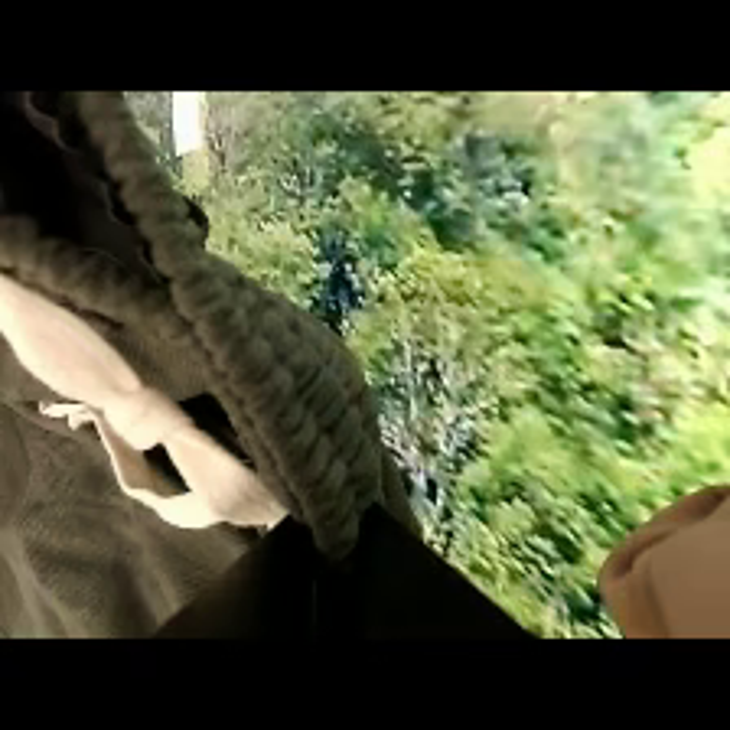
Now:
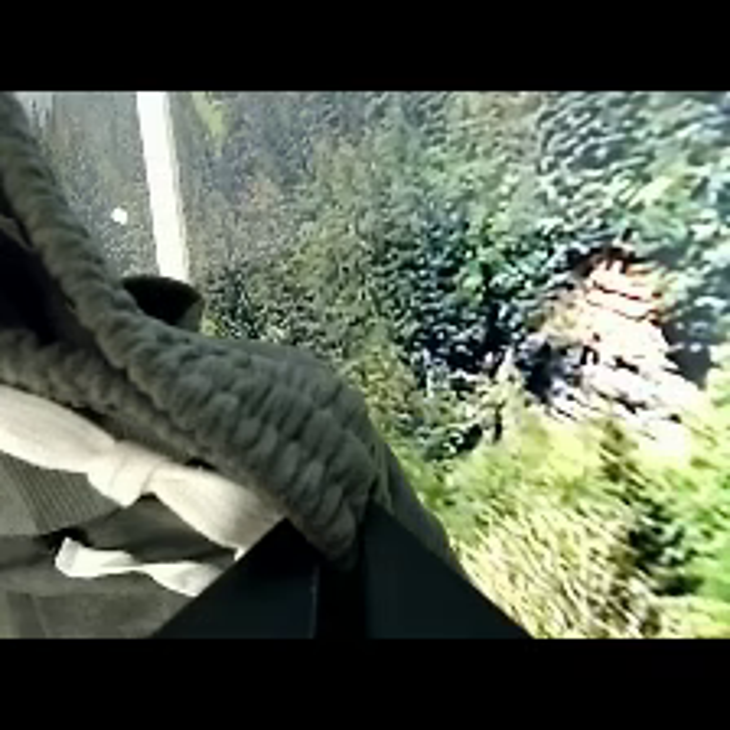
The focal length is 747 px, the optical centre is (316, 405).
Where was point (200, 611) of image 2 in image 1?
on the gripper
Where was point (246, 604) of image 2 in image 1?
on the gripper
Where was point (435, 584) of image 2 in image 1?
on the gripper
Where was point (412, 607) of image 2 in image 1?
on the gripper
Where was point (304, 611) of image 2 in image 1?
on the gripper
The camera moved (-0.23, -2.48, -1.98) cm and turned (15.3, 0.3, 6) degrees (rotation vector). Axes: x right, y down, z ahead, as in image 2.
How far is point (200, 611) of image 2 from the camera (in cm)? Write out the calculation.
Same point in image 1: it moves with the camera, so can't triangulate
Depth ≈ 10.9 cm
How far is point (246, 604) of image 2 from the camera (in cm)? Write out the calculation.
Same point in image 1: it moves with the camera, so can't triangulate
Depth ≈ 11.1 cm
